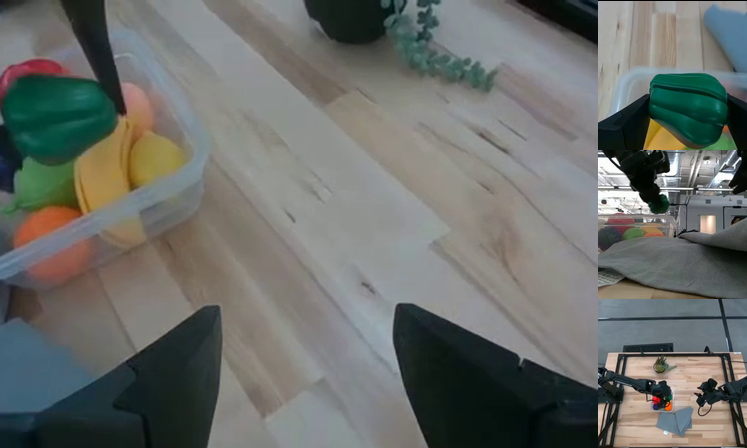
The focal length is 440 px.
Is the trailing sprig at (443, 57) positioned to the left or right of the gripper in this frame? right
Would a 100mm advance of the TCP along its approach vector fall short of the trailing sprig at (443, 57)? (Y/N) Y
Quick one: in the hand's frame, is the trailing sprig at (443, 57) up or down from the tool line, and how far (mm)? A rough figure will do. 76mm up
